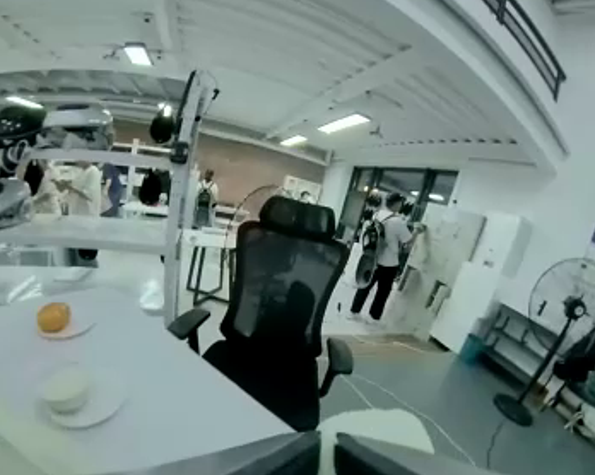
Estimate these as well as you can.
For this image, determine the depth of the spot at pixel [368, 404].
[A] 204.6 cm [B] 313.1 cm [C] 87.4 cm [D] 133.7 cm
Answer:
[D]
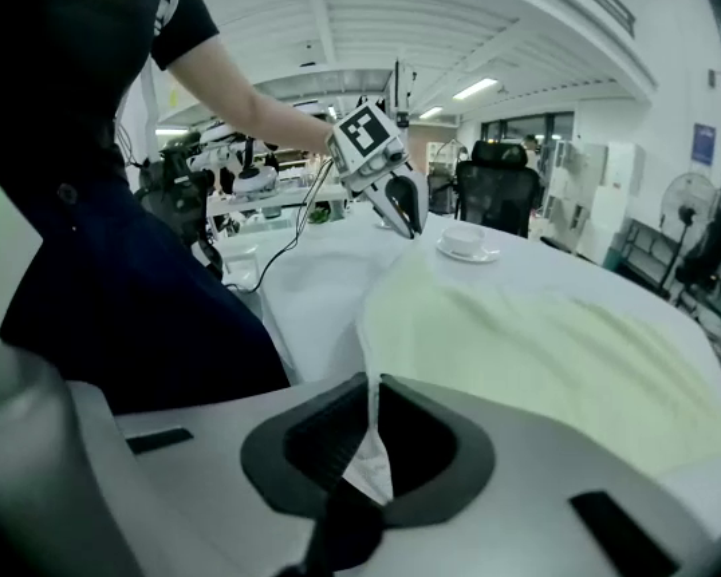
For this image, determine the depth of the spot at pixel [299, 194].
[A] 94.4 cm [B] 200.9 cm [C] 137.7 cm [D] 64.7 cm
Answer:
[C]
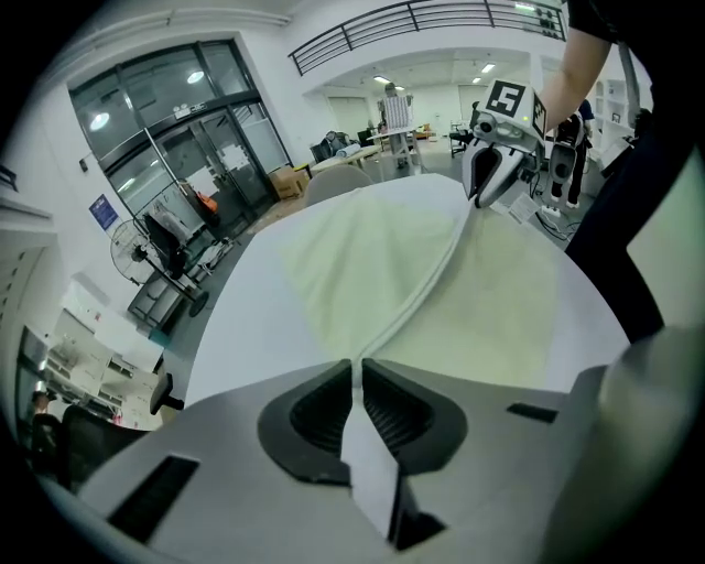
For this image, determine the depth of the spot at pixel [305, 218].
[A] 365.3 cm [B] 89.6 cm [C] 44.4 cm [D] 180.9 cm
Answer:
[C]
